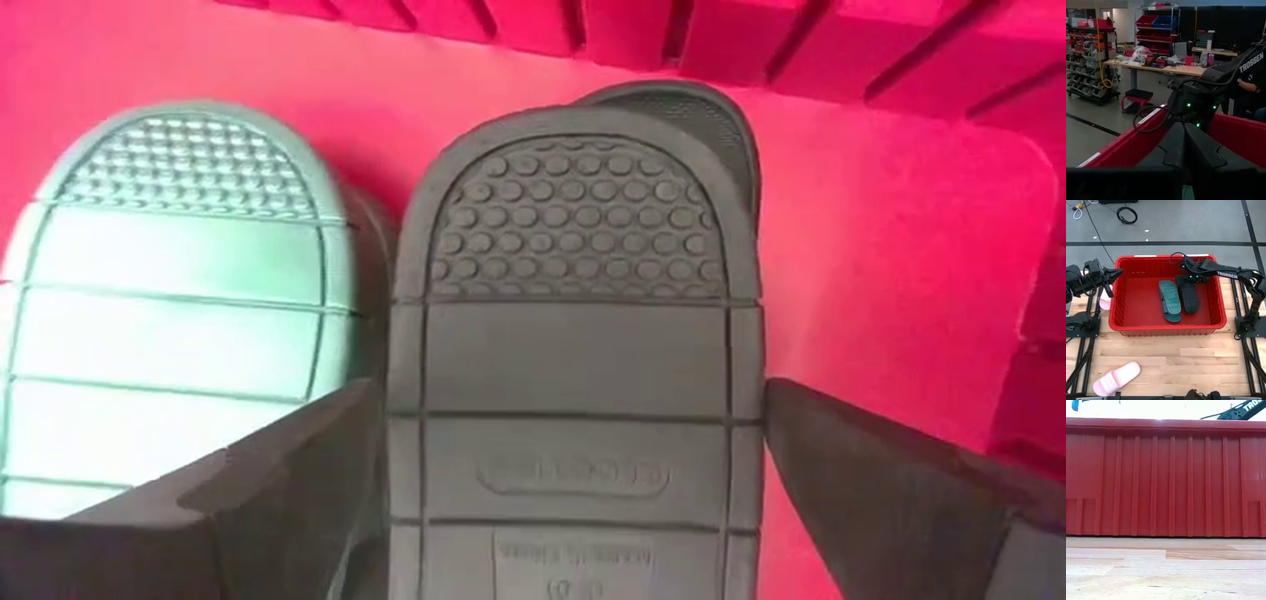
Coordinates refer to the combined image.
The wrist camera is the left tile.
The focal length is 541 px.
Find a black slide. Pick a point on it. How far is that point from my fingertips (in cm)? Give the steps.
Where the fingertips would meet: at (581, 395), depth: about 10.9 cm
Black slide: at (573, 301), depth: about 10.5 cm
Forward = object depth - fingertip depth = 10.5 - 10.9 = -0.4 cm
Right of the fingertips: about -0.2 cm
Down from the fingertips: about -1.9 cm
Distance = sqrt(forward^2 + right^2 + down^2) = sqrt((-0.4)^2 + (-0.2)^2 + (-1.9)^2) = 2.0 cm
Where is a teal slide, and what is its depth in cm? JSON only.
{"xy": [175, 286], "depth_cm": 14.7}
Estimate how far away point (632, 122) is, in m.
0.104
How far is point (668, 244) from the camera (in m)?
0.104
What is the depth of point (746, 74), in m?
0.176
